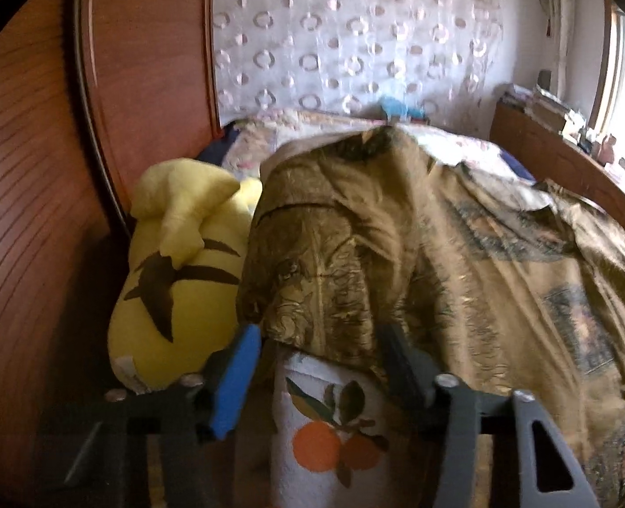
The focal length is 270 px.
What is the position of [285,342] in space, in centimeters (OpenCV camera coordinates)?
(-1.4, 4.5, 13.7)

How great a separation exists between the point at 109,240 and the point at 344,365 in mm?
573

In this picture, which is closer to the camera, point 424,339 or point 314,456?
point 314,456

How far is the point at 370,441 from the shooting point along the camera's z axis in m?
0.106

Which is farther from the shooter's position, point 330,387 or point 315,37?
point 315,37

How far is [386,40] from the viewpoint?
138.0 centimetres

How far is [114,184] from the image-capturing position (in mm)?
444

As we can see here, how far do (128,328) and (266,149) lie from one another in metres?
0.728

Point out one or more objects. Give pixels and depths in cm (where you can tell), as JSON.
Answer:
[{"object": "orange-print white sheet", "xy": [326, 441], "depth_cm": 10.6}, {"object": "yellow plush toy", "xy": [179, 268], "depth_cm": 27.4}, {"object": "wooden wardrobe", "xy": [37, 228]}]

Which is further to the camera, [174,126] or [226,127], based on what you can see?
[226,127]

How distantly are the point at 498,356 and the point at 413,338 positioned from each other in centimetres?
6.2

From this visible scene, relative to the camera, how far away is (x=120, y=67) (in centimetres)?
37.3

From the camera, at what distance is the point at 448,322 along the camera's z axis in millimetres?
136

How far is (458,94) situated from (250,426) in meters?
2.221

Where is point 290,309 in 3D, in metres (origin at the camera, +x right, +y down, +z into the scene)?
(-0.012, 0.029, 0.142)

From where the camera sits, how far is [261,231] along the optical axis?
20.0 centimetres

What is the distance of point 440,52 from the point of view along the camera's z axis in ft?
4.528

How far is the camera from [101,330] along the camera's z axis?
0.425m
